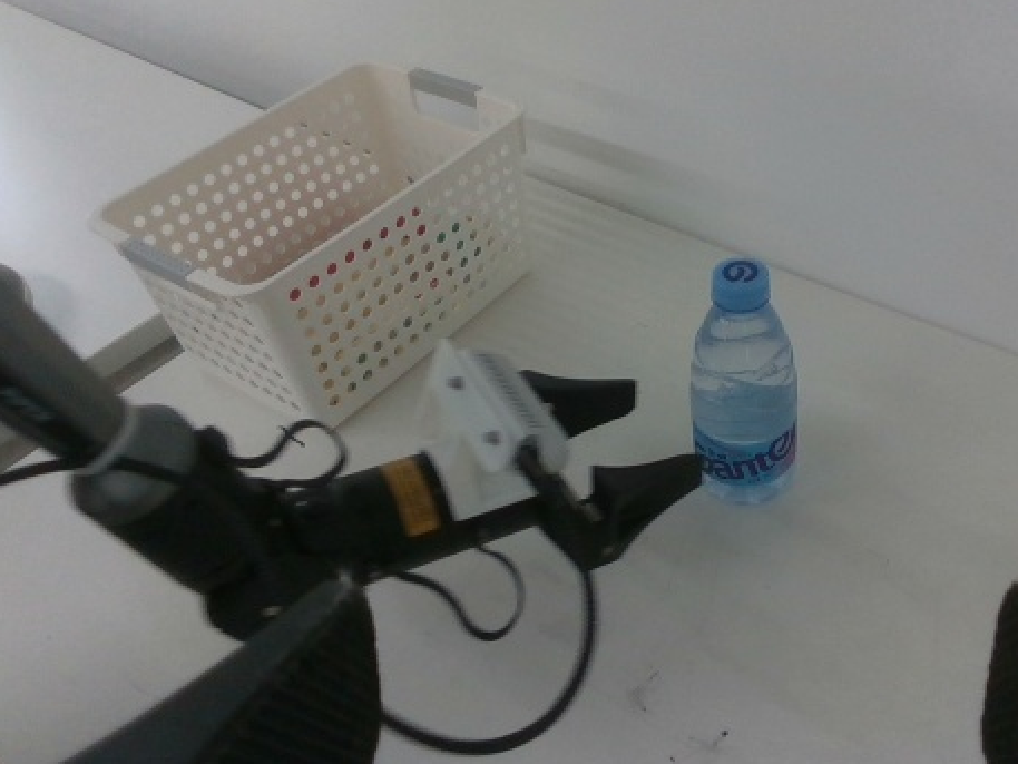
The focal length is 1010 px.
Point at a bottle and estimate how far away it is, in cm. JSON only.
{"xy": [745, 366], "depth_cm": 55.4}
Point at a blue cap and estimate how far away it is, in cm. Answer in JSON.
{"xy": [740, 277], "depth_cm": 52.3}
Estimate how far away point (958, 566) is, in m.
0.59
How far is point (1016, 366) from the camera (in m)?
0.71
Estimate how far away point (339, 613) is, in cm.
10.5
